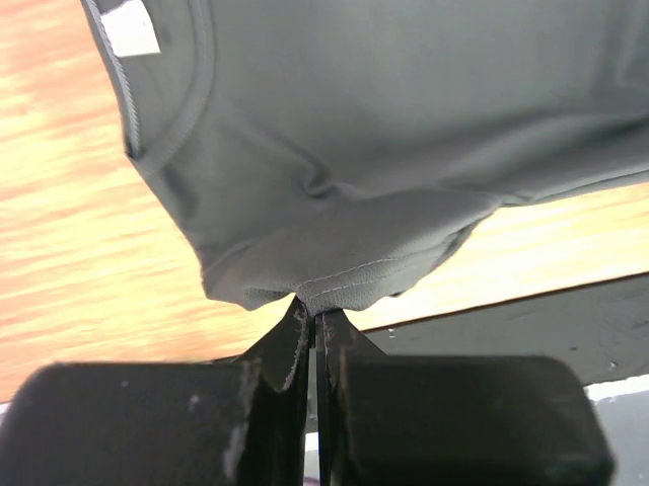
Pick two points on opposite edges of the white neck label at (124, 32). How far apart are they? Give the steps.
Real size ≈ 2.7 cm
Opposite edges: (108, 39), (151, 23)
Size in pixels = √((151 − 108)² + (39 − 23)²) = 46 px
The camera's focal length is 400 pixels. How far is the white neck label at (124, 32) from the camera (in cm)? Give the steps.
Depth = focal length × real size ÷ size in pixels = 400 × 2.7 ÷ 46 = 23.5 cm
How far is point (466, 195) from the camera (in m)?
0.272
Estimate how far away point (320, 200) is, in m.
0.279
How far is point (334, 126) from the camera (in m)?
0.257
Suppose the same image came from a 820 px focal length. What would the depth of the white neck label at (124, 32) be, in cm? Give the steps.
Depth = focal length × real size ÷ size in pixels = 820 × 2.7 ÷ 46 = 48.1 cm
